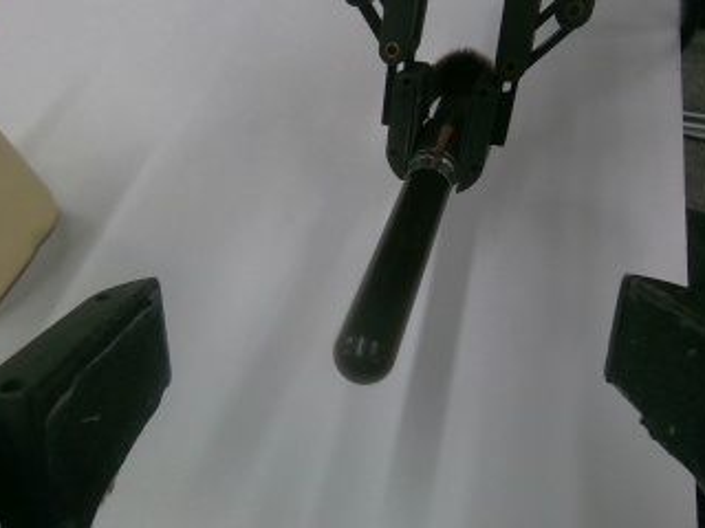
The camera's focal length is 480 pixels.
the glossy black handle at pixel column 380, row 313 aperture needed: 1.4 cm
